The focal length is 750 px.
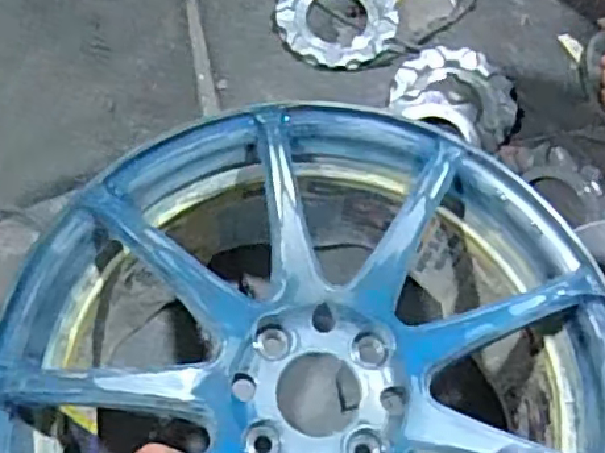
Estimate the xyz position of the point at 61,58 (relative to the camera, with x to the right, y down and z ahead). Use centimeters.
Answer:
(-26.2, -18.3, 82.2)

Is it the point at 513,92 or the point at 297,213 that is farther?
the point at 513,92

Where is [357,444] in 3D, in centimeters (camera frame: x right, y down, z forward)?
(3.9, 15.1, 52.1)

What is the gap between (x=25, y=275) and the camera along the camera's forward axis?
51.5 centimetres

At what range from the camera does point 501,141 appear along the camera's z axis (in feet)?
2.61

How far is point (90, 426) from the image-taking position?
0.62 m

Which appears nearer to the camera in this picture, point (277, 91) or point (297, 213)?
point (297, 213)

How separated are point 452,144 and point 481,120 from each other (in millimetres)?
239

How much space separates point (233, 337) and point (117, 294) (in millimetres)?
152

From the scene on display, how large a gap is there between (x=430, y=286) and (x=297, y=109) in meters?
0.23

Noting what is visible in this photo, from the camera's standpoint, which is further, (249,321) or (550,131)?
(550,131)

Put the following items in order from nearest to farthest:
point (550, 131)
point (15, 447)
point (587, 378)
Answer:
point (15, 447)
point (587, 378)
point (550, 131)

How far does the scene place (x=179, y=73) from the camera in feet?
2.69

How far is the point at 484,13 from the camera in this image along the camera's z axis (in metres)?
0.86

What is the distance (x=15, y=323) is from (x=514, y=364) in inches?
15.71

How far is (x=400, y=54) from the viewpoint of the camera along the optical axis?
83.5 centimetres

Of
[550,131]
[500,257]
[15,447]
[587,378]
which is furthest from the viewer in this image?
[550,131]

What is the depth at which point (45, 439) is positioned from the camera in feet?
1.66

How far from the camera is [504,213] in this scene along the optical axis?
573 mm

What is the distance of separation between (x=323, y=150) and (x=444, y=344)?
184 mm

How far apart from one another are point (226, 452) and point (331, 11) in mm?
553

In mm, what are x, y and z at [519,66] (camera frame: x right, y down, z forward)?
(246, -181, 836)

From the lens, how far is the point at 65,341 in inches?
21.14
